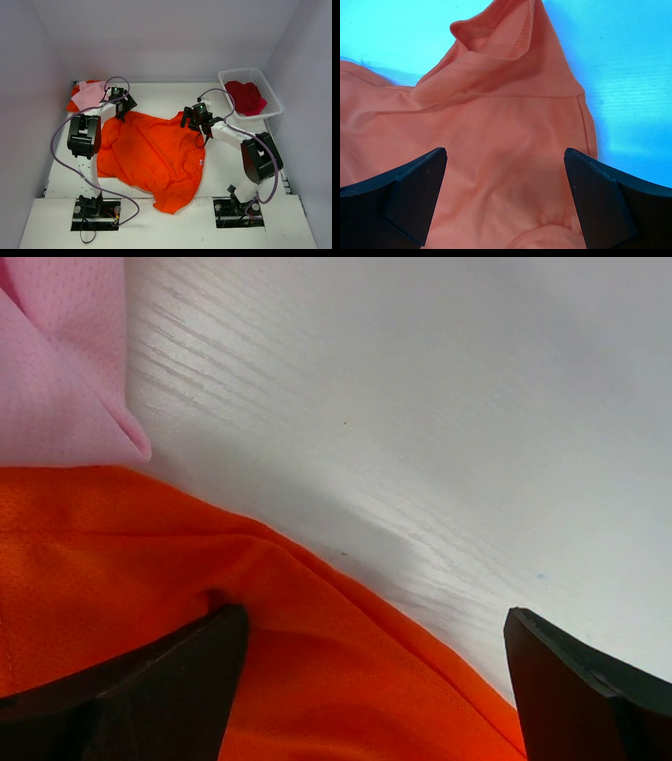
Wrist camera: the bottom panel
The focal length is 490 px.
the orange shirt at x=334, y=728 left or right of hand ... left
